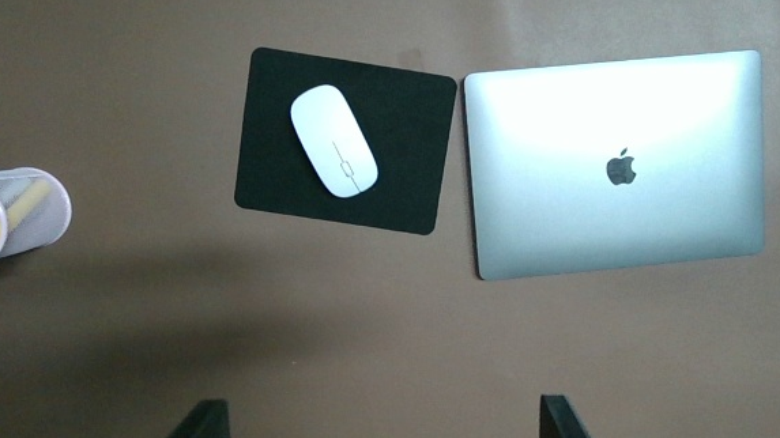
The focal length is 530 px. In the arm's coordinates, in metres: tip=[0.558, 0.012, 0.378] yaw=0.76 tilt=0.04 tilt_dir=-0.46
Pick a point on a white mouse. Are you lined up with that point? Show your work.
White mouse: pixel (327, 128)
Spot straight below the gripper: (405, 223)
Offset right in the image ≈ -0.073 m
Offset up in the image ≈ 0.097 m
Image right, in the arm's axes = (cos(yaw), sin(yaw)) = (cos(0.76), sin(0.76)) = (0.725, 0.689)
Image up, in the arm's axes = (-sin(yaw), cos(yaw)) = (-0.689, 0.725)
Move = offset right * image right + offset up * image up = -0.073 * (0.725, 0.689) + 0.097 * (-0.689, 0.725) = (-0.120, 0.020) m
Goal = tip + move = (0.558, 0.012) + (-0.120, 0.020) = (0.438, 0.032) m
Distance to move = sqrt((-0.120)^2 + 0.020^2) = 0.122 m
Lined up (within 0.02 m)? 0.122 >= 0.02, so no
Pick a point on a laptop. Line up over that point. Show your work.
Laptop: pixel (617, 163)
Spot straight below the gripper: (405, 223)
Offset right in the image ≈ 0.216 m
Offset up in the image ≈ 0.057 m
Image right, in the arm's axes = (cos(yaw), sin(yaw)) = (cos(0.76), sin(0.76)) = (0.725, 0.689)
Image up, in the arm's axes = (-sin(yaw), cos(yaw)) = (-0.689, 0.725)
Move = offset right * image right + offset up * image up = 0.216 * (0.725, 0.689) + 0.057 * (-0.689, 0.725) = (0.117, 0.190) m
Goal = tip + move = (0.558, 0.012) + (0.117, 0.190) = (0.675, 0.202) m
Distance to move = sqrt(0.117^2 + 0.190^2) = 0.223 m
Lined up before moving (within 0.02 m)? 0.223 >= 0.02, so no
